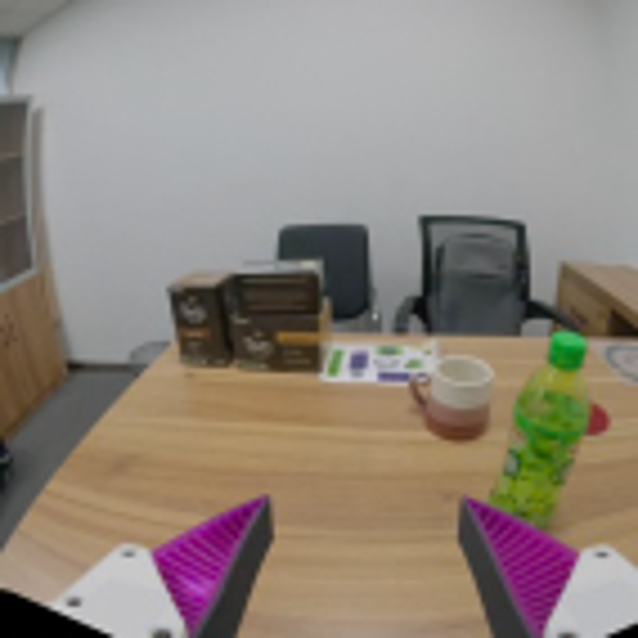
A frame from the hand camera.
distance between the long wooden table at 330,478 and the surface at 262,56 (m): 1.83
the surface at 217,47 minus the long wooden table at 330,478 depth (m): 1.11
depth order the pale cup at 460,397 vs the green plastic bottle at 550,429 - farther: pale cup
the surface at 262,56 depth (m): 1.53
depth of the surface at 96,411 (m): 1.87
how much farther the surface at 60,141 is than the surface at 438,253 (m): 0.46
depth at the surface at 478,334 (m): 1.23
